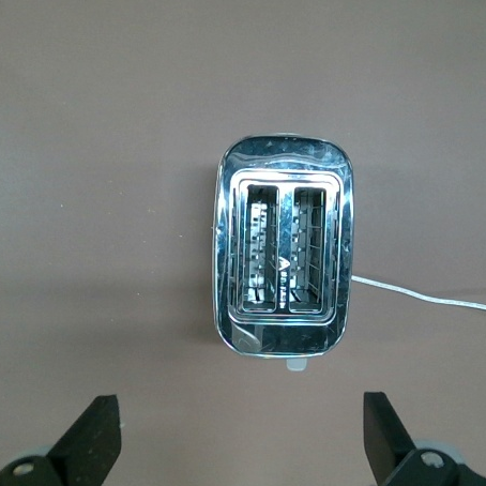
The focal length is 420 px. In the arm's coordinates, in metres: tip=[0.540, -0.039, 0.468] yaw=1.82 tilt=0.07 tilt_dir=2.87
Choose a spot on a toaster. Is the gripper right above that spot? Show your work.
Toaster: pixel (284, 248)
Going straight down, the gripper lands at: (247, 290)
Offset right in the image ≈ 0.041 m
Offset up in the image ≈ 0.045 m
Image right, in the arm's axes = (cos(yaw), sin(yaw)) = (cos(1.82), sin(1.82)) = (-0.247, 0.969)
Image up, in the arm's axes = (-sin(yaw), cos(yaw)) = (-0.969, -0.247)
Move = offset right * image right + offset up * image up = 0.041 * (-0.247, 0.969) + 0.045 * (-0.969, -0.247) = (-0.054, 0.029) m
Goal = tip + move = (0.540, -0.039) + (-0.054, 0.029) = (0.486, -0.010) m
Distance to move = sqrt((-0.054)^2 + 0.029^2) = 0.061 m
Lined up (within 0.02 m)? 0.061 >= 0.02, so no
